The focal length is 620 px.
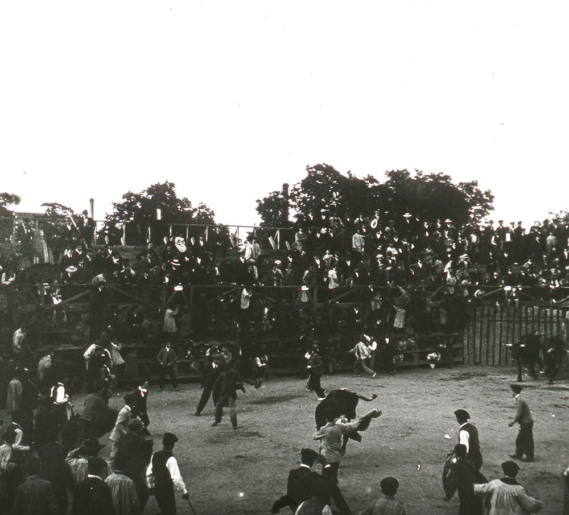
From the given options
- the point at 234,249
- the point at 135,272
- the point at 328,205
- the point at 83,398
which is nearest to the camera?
the point at 83,398

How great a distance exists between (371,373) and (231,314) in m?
5.94

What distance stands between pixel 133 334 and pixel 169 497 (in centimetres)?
1371

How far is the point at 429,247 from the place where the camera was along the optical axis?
105 ft

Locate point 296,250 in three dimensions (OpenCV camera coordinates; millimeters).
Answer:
(522, -331, 27750)

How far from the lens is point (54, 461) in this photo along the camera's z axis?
8.41 m

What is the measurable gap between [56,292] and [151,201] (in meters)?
26.7

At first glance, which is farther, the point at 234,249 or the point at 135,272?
the point at 234,249

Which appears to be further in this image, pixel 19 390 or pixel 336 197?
pixel 336 197

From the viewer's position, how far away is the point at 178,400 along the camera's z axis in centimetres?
1920

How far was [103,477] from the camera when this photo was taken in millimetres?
9203

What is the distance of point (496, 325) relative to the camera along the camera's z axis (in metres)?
28.1

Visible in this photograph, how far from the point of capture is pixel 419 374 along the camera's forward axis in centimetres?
2520

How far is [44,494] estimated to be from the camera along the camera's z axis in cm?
736

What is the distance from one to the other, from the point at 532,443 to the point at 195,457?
23.3 feet

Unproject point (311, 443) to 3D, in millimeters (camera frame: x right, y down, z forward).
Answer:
(623, 4292, 14312)

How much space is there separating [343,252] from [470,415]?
12419 millimetres

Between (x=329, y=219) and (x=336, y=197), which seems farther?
(x=336, y=197)

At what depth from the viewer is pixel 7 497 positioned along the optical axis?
812 cm

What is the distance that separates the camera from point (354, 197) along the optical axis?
151 ft

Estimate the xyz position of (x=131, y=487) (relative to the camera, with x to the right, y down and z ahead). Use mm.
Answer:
(-1944, 2922, 7867)

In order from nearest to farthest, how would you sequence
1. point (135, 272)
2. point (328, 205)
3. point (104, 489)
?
1. point (104, 489)
2. point (135, 272)
3. point (328, 205)

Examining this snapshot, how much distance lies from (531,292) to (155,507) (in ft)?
75.3
